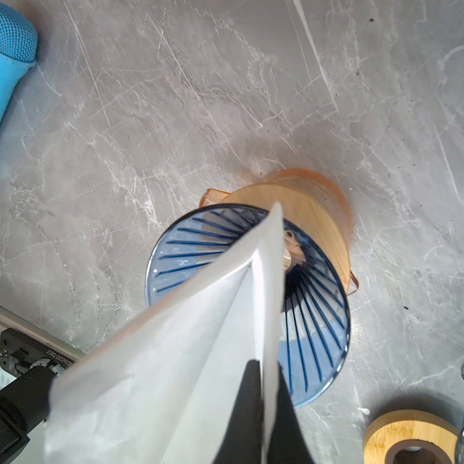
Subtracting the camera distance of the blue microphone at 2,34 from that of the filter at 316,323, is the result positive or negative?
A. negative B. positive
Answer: A
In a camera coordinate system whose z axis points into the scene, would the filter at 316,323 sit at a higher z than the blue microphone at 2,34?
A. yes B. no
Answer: B
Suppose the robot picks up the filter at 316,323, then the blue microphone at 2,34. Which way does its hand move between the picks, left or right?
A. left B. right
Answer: A
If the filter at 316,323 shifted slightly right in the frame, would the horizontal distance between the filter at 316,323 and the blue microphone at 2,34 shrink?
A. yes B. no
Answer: B
